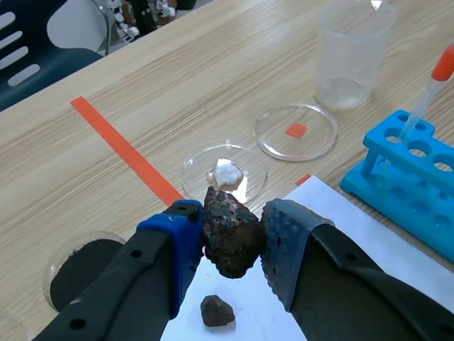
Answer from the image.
Determine the physical width of the rough brown mineral at (232, 231). Use cm.
~2.6 cm.

The rough brown mineral at (232, 231) is how far from the camera (cm)?
~13.6 cm.

